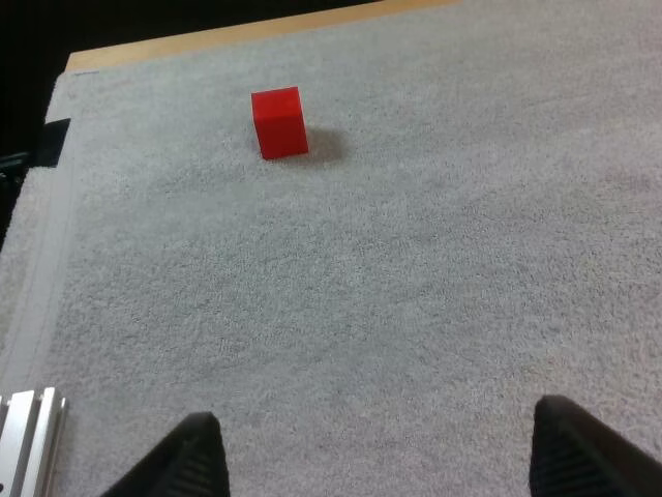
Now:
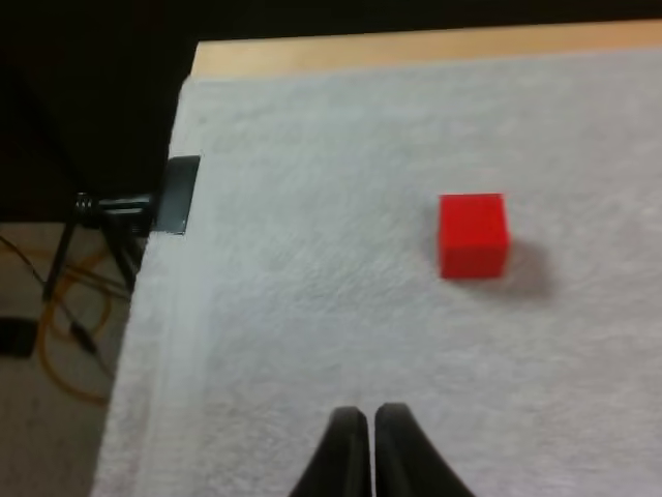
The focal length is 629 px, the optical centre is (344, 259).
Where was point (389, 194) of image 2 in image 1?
[223, 118]
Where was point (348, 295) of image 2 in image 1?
[189, 181]
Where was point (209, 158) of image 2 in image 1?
[78, 118]
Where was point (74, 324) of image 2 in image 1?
out of view
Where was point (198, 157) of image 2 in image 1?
[68, 119]
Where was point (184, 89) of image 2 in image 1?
[58, 80]
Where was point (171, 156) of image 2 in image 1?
[46, 122]
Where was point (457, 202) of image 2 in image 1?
[264, 95]
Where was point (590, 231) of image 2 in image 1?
[373, 116]
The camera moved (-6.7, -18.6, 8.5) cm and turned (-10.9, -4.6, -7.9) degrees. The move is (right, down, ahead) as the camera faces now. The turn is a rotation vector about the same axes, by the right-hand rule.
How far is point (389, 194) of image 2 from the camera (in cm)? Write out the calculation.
Match in image 1: (223, 118)
Lens distortion: small
Without the rotation = (223, 118) rotated by (10.9, 4.6, 7.9) degrees = (299, -25)
Shift in y = -25 - 194 = -219 px
Pixels from centre = -25 - 259 = -284 px
Depth = (focal length · move down - pixels from centre · move ahead) / shift = (629 · (-18.6) - (-284) · 8.5) / (-219) = (-11699.4 - (-2414)) / (-219) = -9285.4 / (-219) = 42.4 cm
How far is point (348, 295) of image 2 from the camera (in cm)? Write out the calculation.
Match in image 1: (189, 181)
Lens distortion: small
Without the rotation = (189, 181) rotated by (10.9, 4.6, 7.9) degrees = (257, 40)
Shift in y = 40 - 295 = -255 px
Pixels from centre = 40 - 259 = -219 px
Depth = (focal length · move down - pixels from centre · move ahead) / shift = (629 · (-18.6) - (-219) · 8.5) / (-255) = (-11699.4 - (-1861.5)) / (-255) = -9837.9 / (-255) = 38.6 cm
